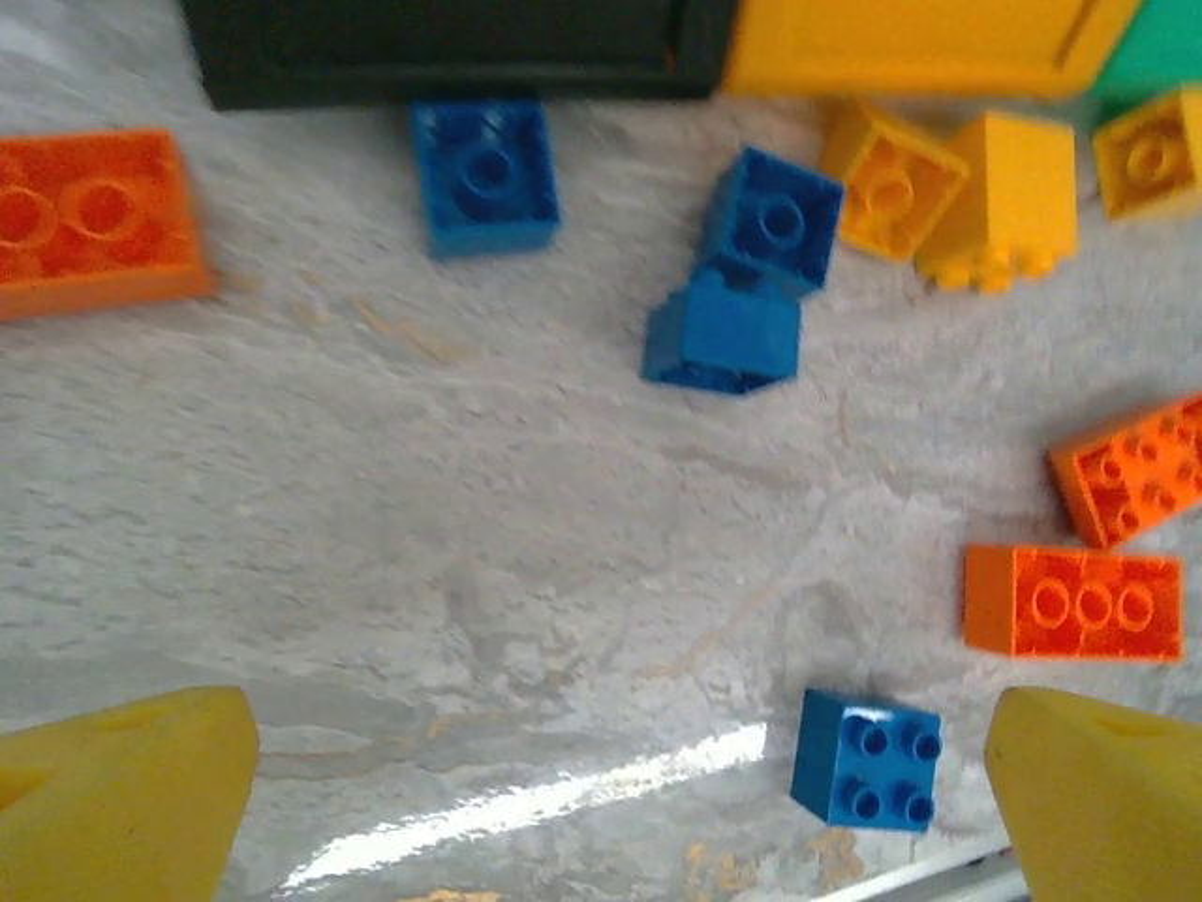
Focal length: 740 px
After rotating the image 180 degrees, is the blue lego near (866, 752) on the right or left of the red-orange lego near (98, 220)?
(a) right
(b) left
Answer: (b) left
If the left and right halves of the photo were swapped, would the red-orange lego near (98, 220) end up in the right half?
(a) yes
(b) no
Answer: (a) yes
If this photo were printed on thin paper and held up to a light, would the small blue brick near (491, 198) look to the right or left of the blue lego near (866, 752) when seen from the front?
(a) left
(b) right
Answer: (a) left
